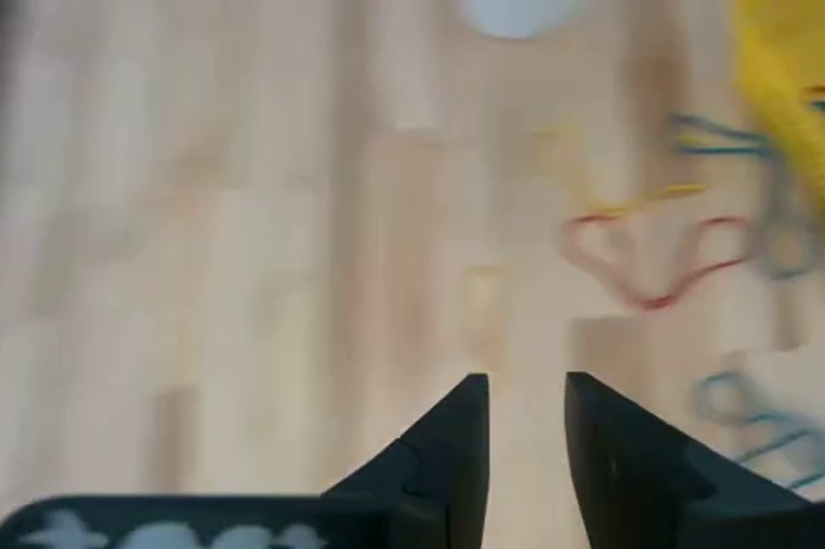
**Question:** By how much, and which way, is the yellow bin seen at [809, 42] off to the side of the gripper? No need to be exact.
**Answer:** 0.20 metres right

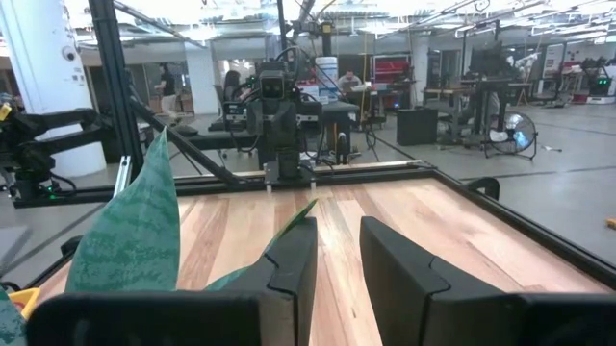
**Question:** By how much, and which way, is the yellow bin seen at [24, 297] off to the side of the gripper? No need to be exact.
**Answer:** 0.30 metres left

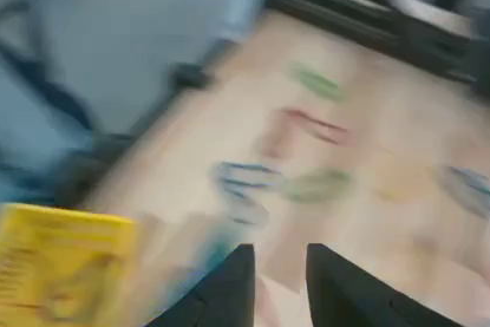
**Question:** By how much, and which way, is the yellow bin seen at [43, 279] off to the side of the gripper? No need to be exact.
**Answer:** 0.19 metres left

